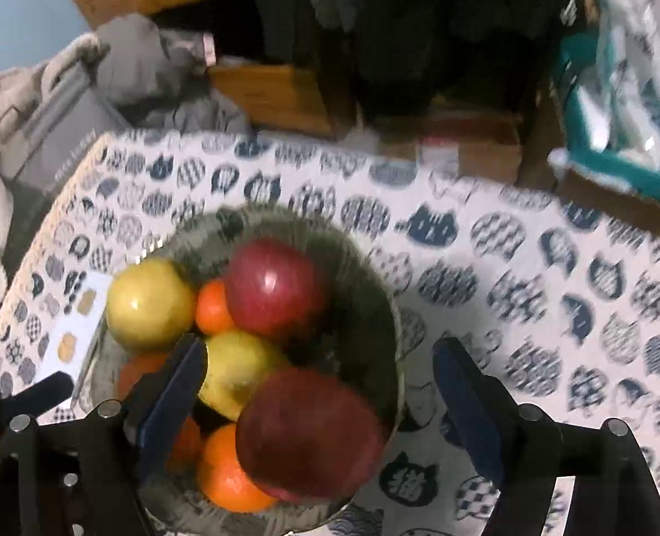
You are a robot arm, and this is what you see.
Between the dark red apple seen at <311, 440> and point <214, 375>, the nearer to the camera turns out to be the dark red apple seen at <311, 440>.
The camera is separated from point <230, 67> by 70.9cm.
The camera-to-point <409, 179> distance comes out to 26.7cm.
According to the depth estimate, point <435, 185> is 25.8cm from the camera.
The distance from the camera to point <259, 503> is 16.3cm.
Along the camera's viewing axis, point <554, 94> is 35.4cm out.
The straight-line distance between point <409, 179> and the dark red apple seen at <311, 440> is 21.2cm.
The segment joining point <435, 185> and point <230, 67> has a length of 70.0cm.
